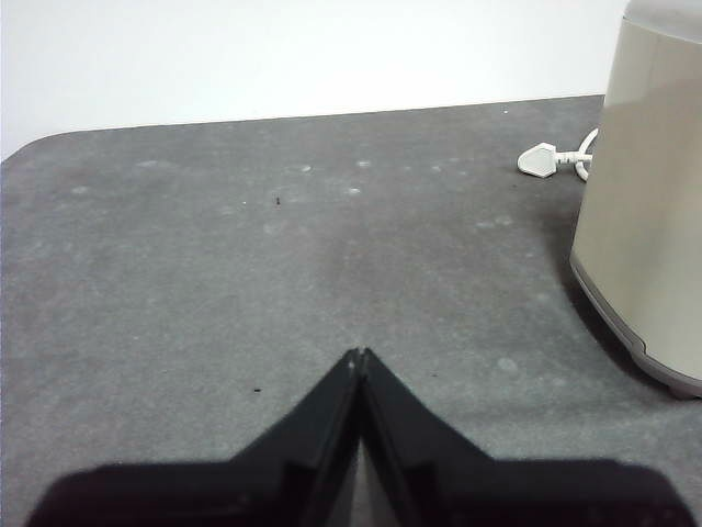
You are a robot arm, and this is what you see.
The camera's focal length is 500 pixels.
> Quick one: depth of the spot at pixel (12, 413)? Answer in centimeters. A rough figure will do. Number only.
27
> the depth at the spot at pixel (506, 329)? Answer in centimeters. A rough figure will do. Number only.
31
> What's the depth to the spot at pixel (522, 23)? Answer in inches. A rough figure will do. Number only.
27
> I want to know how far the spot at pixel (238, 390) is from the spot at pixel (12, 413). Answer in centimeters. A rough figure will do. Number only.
12
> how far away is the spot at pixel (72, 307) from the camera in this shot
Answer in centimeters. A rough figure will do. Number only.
35
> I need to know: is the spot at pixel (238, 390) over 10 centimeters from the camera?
yes
